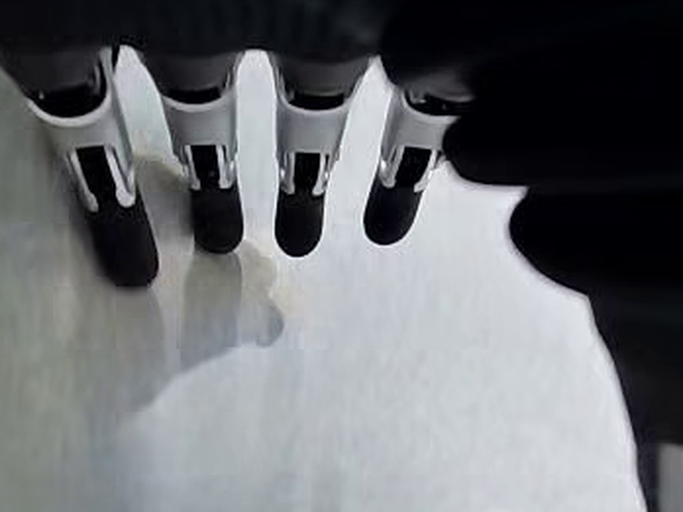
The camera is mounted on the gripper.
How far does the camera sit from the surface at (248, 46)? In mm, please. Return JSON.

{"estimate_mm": 75}

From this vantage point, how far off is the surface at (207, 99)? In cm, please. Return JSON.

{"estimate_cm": 12.4}

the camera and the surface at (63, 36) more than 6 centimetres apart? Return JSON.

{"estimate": true}

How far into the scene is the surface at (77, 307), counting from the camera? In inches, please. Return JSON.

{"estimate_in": 5.8}

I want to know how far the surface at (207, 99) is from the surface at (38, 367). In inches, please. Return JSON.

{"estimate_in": 3.0}

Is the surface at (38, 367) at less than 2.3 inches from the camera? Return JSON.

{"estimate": false}

